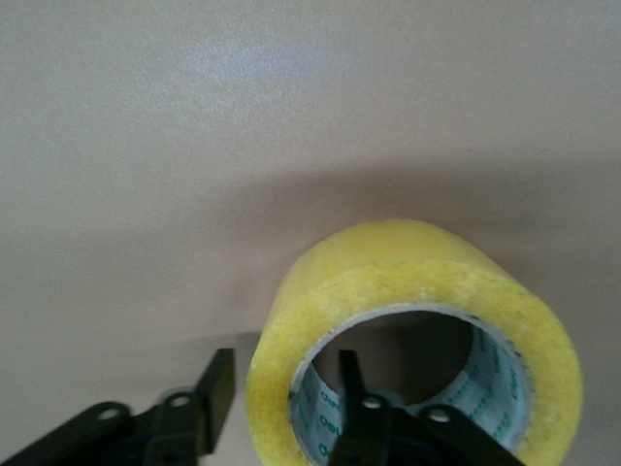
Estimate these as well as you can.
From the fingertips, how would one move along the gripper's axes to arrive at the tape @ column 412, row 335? Right 0.056 meters; up 0.014 meters; forward 0.006 meters
